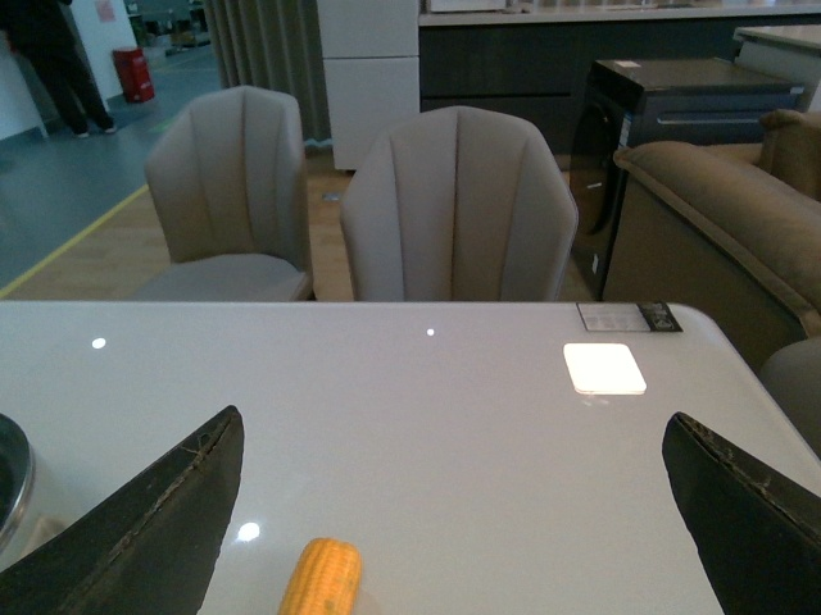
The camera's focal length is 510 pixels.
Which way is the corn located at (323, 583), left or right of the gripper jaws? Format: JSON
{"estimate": "left"}
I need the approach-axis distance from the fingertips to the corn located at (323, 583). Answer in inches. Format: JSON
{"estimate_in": 5.5}
